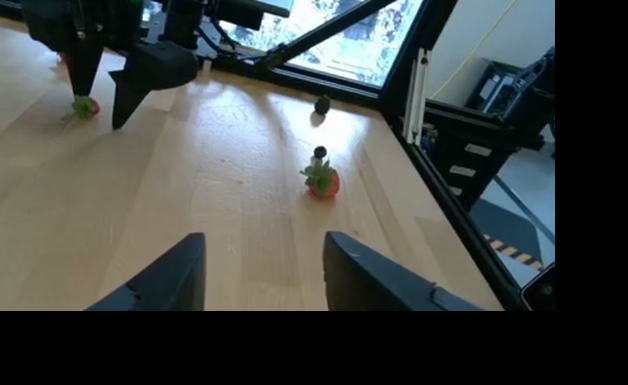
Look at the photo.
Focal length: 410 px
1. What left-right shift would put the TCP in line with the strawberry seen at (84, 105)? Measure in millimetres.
left by 160
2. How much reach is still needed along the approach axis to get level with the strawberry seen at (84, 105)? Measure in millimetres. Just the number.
360
